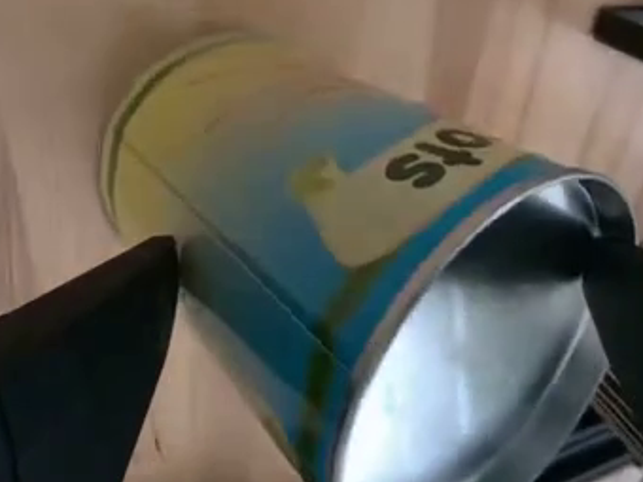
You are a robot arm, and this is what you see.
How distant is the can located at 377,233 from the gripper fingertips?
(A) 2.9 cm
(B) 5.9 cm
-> A
